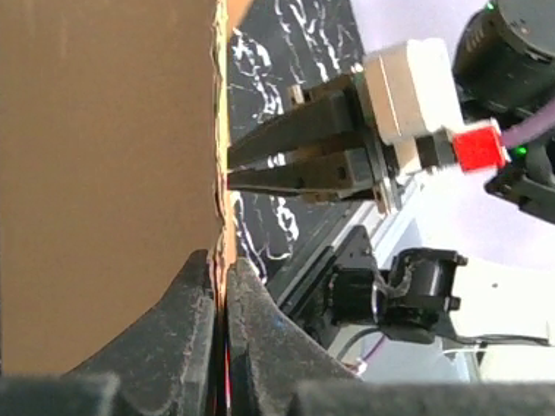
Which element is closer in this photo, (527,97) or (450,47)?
(527,97)

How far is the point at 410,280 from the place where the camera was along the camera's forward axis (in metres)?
0.63

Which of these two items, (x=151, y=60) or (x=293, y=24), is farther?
(x=293, y=24)

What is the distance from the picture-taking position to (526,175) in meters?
0.38

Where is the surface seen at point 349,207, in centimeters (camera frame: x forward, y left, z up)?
(77.0, -8.4, 0.1)

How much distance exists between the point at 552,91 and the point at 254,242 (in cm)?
32.7

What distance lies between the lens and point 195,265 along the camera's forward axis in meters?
0.13

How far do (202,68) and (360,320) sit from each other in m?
0.57

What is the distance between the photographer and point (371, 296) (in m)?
0.67

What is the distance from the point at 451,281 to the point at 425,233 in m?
0.34

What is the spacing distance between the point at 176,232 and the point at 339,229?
608 millimetres

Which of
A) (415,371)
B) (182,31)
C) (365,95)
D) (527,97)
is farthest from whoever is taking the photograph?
(415,371)

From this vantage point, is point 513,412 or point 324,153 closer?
point 513,412

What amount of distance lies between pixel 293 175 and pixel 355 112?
0.05 m

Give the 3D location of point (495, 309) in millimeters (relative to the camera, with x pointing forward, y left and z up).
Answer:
(595, -198, -92)

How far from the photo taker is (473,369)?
110.6cm

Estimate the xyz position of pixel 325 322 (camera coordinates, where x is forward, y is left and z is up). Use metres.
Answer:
(0.697, -0.051, -0.124)

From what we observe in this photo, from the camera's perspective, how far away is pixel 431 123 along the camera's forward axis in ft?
0.96

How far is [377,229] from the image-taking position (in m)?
0.82

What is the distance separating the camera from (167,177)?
151 mm

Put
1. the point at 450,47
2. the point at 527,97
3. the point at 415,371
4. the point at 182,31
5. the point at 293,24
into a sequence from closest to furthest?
the point at 182,31 → the point at 527,97 → the point at 293,24 → the point at 450,47 → the point at 415,371

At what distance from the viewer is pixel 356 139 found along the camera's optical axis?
1.108ft

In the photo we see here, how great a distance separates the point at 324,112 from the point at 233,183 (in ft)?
0.25
